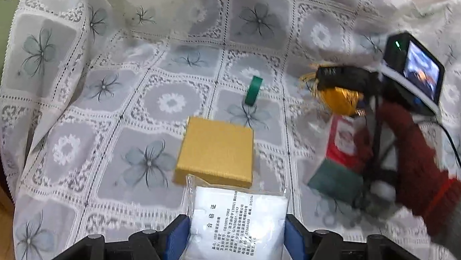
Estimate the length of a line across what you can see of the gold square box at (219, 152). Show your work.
Actual span ≈ 8.7 cm
Opposite edges: (180, 150), (253, 154)
Span in the image = √((253 − 180)² + (154 − 150)²) = 73 px
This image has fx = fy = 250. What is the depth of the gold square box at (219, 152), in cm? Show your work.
Depth = focal length × actual span ÷ span in the image = 250 × 8.7 ÷ 73 = 29.8 cm
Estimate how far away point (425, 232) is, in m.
0.296
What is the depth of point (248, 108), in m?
0.411
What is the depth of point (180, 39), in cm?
46.7
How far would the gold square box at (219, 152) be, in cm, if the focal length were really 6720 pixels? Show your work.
Depth = focal length × actual span ÷ span in the image = 6720 × 8.7 ÷ 73 = 800.9 cm
